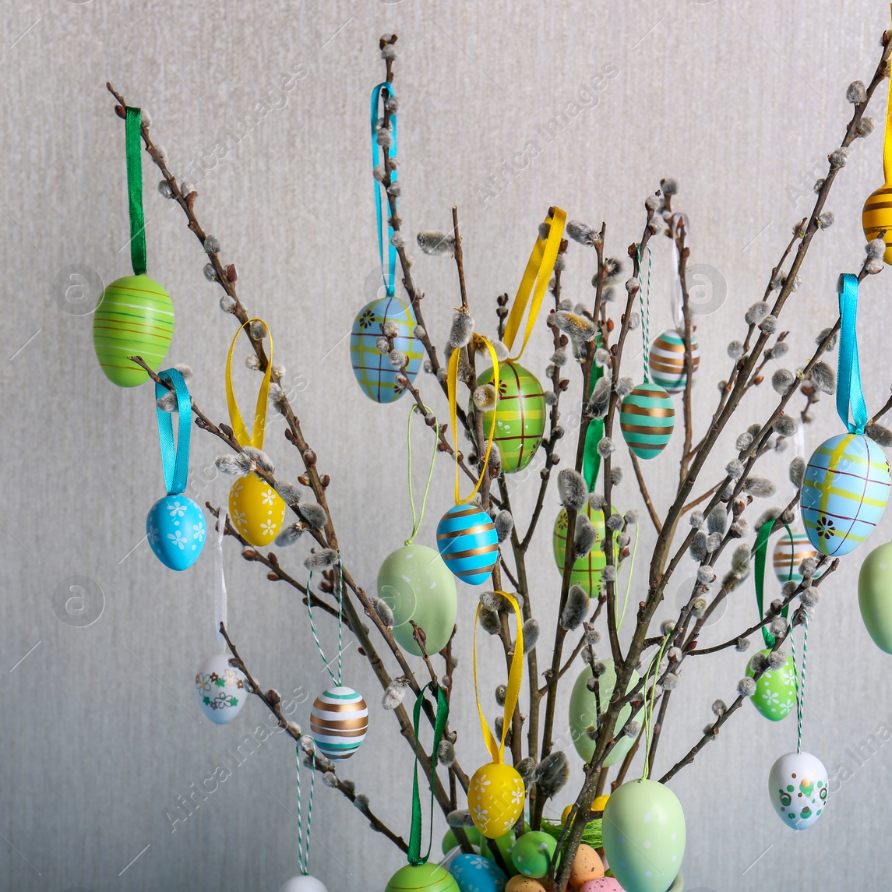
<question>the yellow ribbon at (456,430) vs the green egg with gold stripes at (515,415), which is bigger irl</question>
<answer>The yellow ribbon</answer>
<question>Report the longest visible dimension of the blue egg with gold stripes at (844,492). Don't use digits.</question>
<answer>Six centimetres</answer>
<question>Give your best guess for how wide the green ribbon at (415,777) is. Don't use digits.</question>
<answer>One centimetre</answer>
